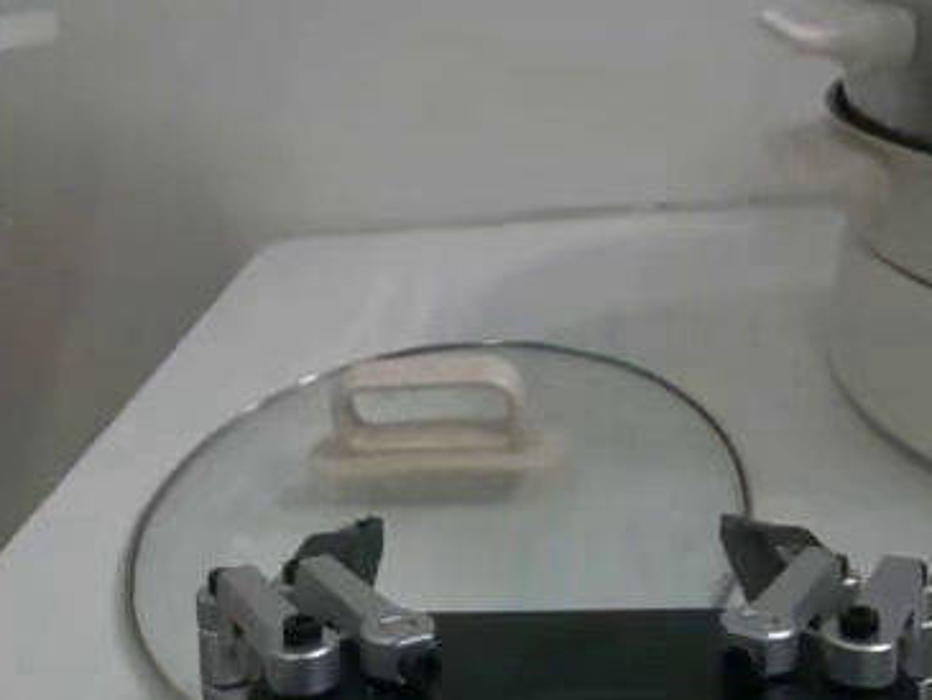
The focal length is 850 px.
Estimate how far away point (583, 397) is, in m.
0.467
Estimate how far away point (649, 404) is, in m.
0.454
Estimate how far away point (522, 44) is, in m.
0.675
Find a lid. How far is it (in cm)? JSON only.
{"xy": [545, 471], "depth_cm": 41.1}
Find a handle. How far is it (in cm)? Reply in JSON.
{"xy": [856, 31], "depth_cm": 32.9}
